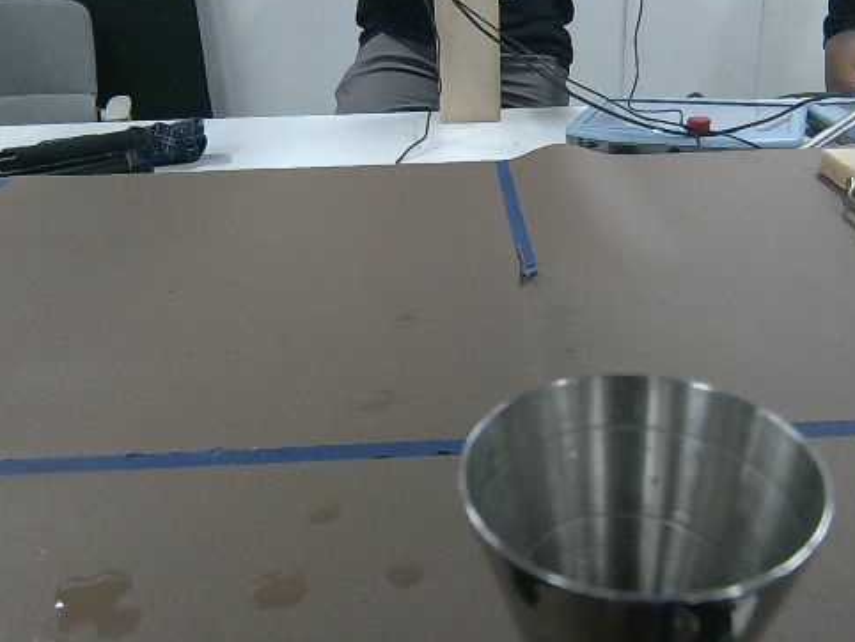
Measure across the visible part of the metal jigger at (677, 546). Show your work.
True size ≈ 4.0 cm
Edges: (485, 546), (816, 546)
Size in the image = 816 - 485 = 331 px
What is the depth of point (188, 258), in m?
0.505
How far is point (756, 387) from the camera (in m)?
0.350
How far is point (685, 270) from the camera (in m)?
0.466
